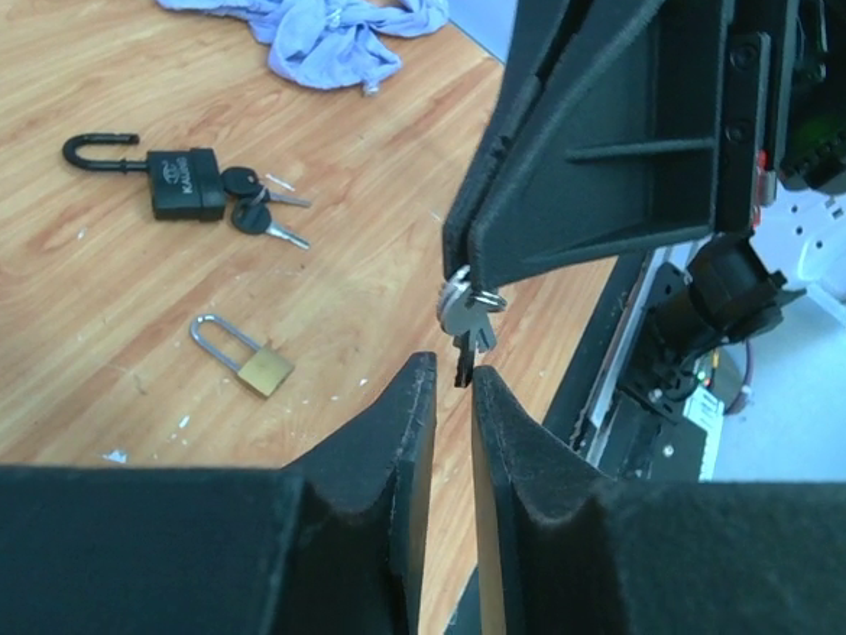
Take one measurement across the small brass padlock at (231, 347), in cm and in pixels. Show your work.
Actual size ≈ 7.4 cm
Edges: (194, 322), (281, 382)
Apparent size = √((281 − 194)² + (382 − 322)²) = 106 px
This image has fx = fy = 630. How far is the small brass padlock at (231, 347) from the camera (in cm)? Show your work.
Depth = focal length × actual size ÷ apparent size = 630 × 7.4 ÷ 106 = 44.0 cm
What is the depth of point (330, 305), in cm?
48.3
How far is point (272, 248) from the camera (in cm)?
48.7
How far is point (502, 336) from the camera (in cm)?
54.5
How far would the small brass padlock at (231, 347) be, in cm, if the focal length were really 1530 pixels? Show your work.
Depth = focal length × actual size ÷ apparent size = 1530 × 7.4 ÷ 106 = 106.8 cm
